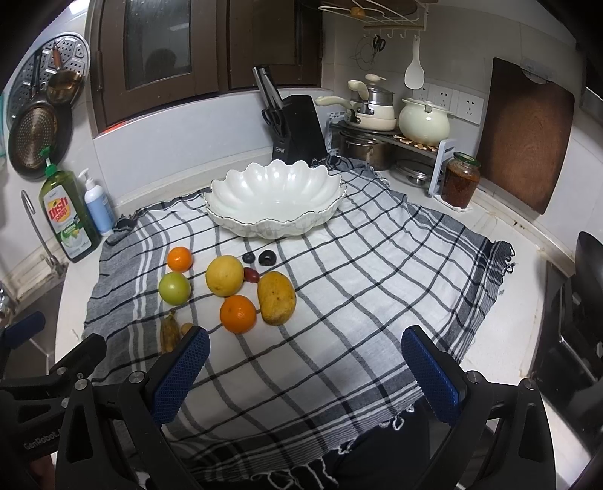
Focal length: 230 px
Give me the range from the camera to the white scalloped bowl at (277, 201).
A: 0.522 m
B: 2.295 m
C: 1.094 m
D: 4.812 m
-> A
Give me the range from the camera to the surface at (221, 103).
A: 0.262 m
B: 0.135 m
C: 0.508 m
-> C
Give me the range from the camera to the surface at (257, 435).
A: 0.101 m
B: 0.192 m
-> B
Give me the range from the camera to the surface at (472, 315).
A: 0.195 m
B: 0.407 m
C: 0.282 m
D: 0.588 m
-> C
